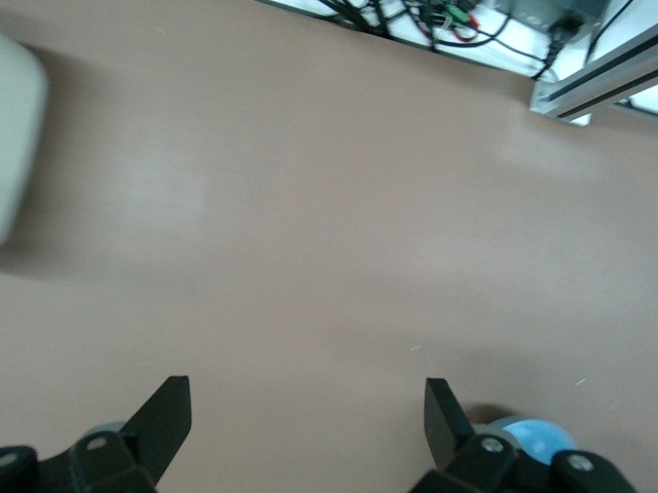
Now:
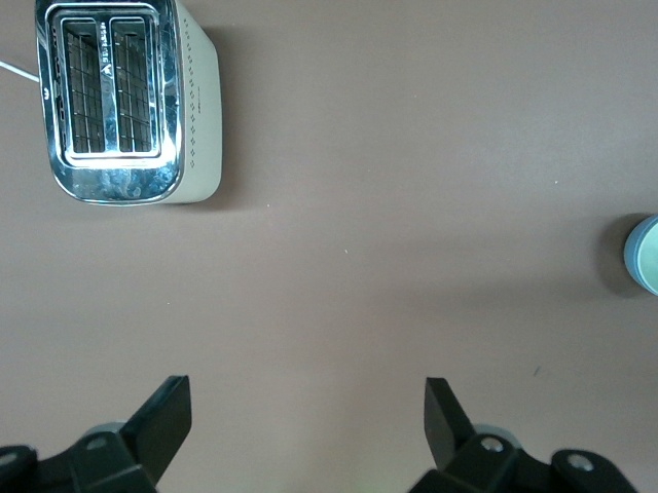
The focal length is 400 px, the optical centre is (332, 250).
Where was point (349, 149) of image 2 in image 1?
[181, 243]
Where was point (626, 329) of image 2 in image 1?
out of view
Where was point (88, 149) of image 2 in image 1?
out of view
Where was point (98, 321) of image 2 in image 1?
out of view
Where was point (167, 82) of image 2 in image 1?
out of view
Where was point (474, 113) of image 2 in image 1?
[341, 243]
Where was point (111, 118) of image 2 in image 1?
out of view
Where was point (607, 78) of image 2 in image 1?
[496, 248]
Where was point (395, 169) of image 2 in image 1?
[230, 283]
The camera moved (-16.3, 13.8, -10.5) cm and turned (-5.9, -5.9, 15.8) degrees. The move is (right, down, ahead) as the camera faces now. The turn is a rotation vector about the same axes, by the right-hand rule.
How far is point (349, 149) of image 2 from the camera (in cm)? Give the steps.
Match in image 1: (181, 243)
Lens distortion: small
Without the rotation = (181, 243) rotated by (5.9, 5.9, -15.8) degrees = (224, 238)
Parallax in x = 224 − 349 = -125 px
Pixels from centre = 224 − 332 = -108 px
Depth = (focal length × move right − pixels from centre × move ahead) ÷ parallax = (400 × (-16.3) − (-108) × (-10.5)) ÷ (-125) = (-6520 − 1134) ÷ (-125) = -7654 ÷ (-125) = 61.2 cm
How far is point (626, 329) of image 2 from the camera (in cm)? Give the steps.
Match in image 1: out of view, so can't triangulate
Depth ≈ 64.1 cm
